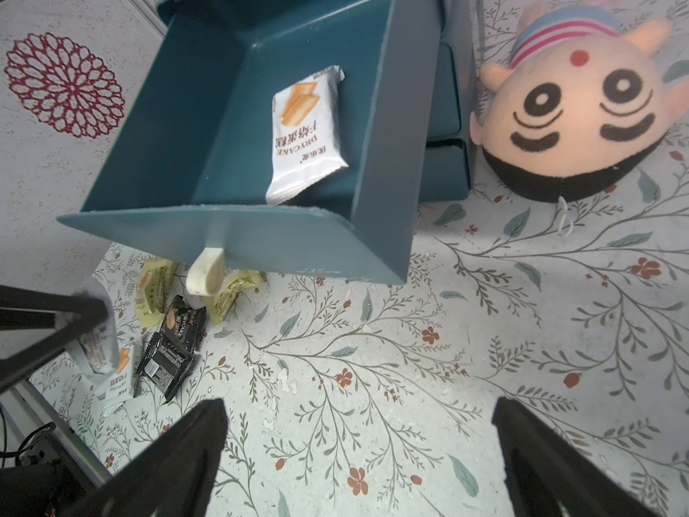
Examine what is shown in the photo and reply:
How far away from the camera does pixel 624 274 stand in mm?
204

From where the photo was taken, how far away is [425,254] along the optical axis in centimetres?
28.5

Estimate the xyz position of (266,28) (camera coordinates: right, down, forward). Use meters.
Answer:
(-0.065, -0.180, 0.243)

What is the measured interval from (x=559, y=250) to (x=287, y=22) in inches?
11.12

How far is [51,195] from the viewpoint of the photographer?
0.594 meters

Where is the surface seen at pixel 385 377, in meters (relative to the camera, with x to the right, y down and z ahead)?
(0.037, 0.098, 0.257)

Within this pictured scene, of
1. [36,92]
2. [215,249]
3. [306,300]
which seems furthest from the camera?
[36,92]

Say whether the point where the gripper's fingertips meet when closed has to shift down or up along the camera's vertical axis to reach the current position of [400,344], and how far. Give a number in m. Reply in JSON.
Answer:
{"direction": "down", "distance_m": 0.024}

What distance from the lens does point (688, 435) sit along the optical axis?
0.162m

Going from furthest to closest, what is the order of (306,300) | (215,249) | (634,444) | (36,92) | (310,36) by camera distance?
(36,92)
(306,300)
(310,36)
(634,444)
(215,249)

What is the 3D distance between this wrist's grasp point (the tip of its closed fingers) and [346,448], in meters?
0.184

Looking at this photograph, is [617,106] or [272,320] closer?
[617,106]

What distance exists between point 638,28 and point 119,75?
87.7 cm

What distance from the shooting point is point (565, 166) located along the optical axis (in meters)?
0.196

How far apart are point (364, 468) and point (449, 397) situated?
88mm

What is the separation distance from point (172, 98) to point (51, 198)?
1.938 ft

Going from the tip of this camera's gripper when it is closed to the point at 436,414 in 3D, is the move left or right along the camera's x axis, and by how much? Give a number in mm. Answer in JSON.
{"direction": "right", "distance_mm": 68}

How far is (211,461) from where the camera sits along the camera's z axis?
0.310ft

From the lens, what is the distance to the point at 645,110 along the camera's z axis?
0.170m

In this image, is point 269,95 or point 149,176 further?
point 269,95

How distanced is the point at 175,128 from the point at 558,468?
26.4 centimetres

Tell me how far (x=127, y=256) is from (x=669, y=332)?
2.396ft

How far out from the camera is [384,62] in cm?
10.0

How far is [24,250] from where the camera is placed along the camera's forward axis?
573mm

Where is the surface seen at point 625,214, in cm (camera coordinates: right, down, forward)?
(22.5, -3.3, 21.8)

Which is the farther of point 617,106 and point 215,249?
point 617,106

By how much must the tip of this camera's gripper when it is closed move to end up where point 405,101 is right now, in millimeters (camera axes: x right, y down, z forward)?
(20, -109, 21)
